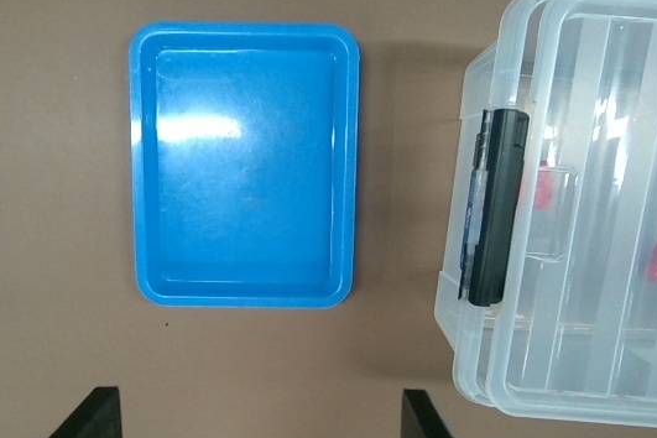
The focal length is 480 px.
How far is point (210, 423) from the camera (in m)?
0.64
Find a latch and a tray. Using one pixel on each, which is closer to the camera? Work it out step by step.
Latch: pixel (494, 208), depth ~ 42.6 cm
Tray: pixel (244, 171), depth ~ 59.2 cm
Compare the depths: 42.6 < 59.2
Closer to the camera: latch
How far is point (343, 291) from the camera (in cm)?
58.6
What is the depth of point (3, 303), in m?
0.61
